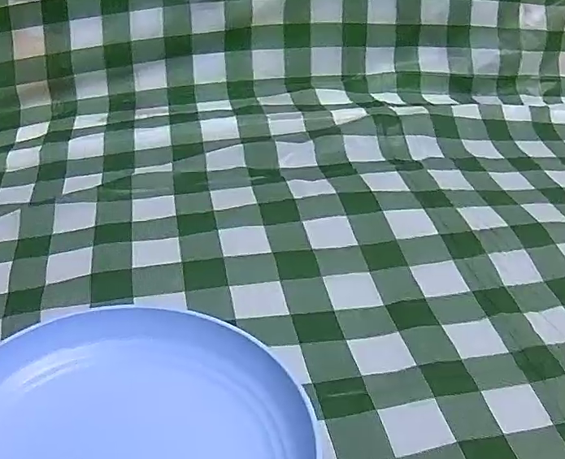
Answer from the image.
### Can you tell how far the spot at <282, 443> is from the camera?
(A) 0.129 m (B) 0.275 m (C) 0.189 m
(B) 0.275 m

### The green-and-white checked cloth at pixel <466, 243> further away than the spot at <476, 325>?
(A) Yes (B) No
(A) Yes

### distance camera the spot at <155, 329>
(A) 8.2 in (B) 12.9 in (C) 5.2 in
(B) 12.9 in

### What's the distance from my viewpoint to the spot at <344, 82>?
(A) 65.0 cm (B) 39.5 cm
(A) 65.0 cm

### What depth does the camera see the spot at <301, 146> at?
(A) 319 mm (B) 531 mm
(B) 531 mm

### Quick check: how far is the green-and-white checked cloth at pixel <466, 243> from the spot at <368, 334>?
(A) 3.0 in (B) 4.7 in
(B) 4.7 in

